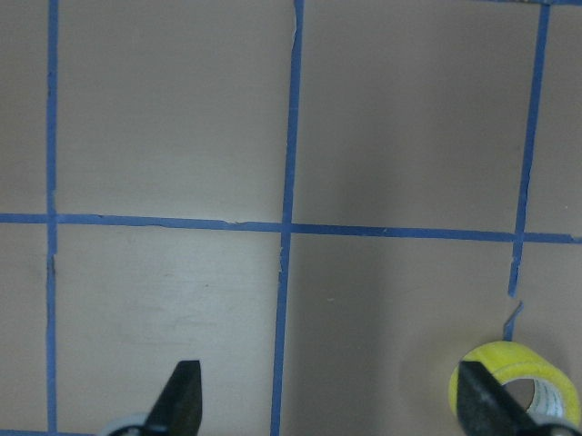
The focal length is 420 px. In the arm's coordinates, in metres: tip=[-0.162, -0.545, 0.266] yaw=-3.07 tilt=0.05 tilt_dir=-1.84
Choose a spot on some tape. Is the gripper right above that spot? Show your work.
Tape: at (510, 361)
Where the gripper would land: (303, 256)
Offset right in the image: about 0.196 m
Offset up in the image: about -0.101 m
Image right, in the arm's axes = (cos(yaw), sin(yaw)) = (cos(-3.07), sin(-3.07)) = (-0.997, -0.072)
Image up, in the arm's axes = (-sin(yaw), cos(yaw)) = (0.072, -0.997)
Move = offset right * image right + offset up * image up = 0.196 * (-0.997, -0.072) + (-0.101) * (0.072, -0.997) = (-0.203, 0.087) m
New position = tip + move = (-0.162, -0.545) + (-0.203, 0.087) = (-0.365, -0.458) m
Distance to move = sqrt((-0.203)^2 + 0.087^2) = 0.221 m
Lined up (within 0.02 m)? 0.221 >= 0.02, so no
